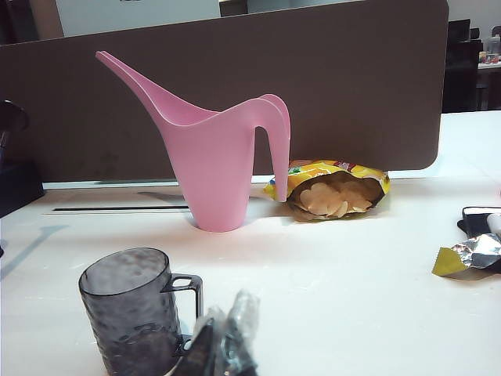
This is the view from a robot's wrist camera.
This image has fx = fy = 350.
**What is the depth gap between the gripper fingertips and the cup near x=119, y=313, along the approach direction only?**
13.0 centimetres

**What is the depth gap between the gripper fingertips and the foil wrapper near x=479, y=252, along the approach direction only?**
25.4 centimetres

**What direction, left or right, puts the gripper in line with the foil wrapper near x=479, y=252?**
right

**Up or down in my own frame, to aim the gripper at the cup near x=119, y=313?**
down

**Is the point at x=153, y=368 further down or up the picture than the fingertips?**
down

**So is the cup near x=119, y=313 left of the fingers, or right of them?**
left

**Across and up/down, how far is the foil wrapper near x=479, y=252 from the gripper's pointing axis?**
26.1 centimetres to the right / 19.7 centimetres down

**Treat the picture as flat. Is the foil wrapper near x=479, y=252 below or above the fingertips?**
above

